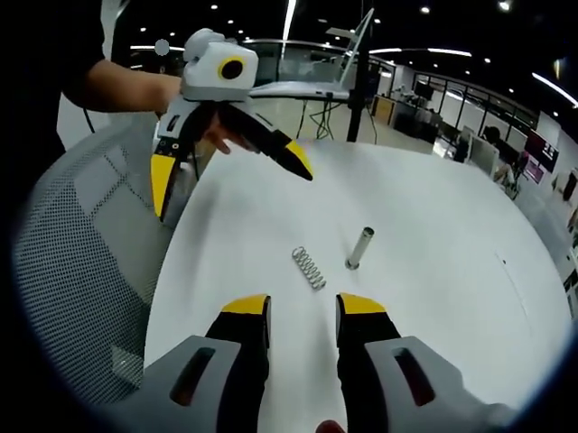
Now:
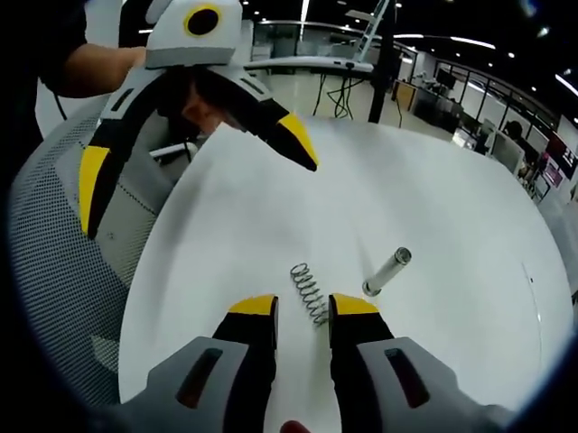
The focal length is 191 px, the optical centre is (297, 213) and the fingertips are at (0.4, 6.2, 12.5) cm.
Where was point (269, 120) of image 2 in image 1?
[278, 145]
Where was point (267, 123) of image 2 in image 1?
[277, 147]
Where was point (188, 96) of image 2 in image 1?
[211, 123]
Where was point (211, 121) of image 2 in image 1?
[226, 143]
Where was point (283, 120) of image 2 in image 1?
[288, 145]
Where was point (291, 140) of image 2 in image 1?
[294, 160]
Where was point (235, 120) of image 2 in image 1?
[251, 144]
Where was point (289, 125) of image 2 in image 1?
[293, 149]
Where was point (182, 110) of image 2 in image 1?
[204, 133]
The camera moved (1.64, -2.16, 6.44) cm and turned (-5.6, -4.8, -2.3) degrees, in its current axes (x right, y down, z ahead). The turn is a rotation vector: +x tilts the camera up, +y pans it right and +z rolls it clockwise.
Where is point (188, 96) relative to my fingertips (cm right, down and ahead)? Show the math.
Same point in image 1: (211, 123)
Lens distortion: too large to triangulate
Estimated depth: about 13.5 cm
Right of the camera: about -10.4 cm
Down from the camera: about -11.1 cm
From the fingertips = (right, down, depth) - fingertips = (-10.4, -11.1, 13.5) - (0.4, 6.2, 12.5) = (-10.8, -17.3, 1.0) cm
Would closing now pinch that exact spot? no
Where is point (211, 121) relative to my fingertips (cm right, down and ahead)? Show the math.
Same point in image 1: (226, 143)
Lens distortion: too large to triangulate
Estimated depth: about 17.5 cm
Right of the camera: about -9.2 cm
Down from the camera: about -10.0 cm
From the fingertips = (right, down, depth) - fingertips = (-9.2, -10.0, 17.5) - (0.4, 6.2, 12.5) = (-9.6, -16.2, 5.0) cm
Would closing now pinch that exact spot? no
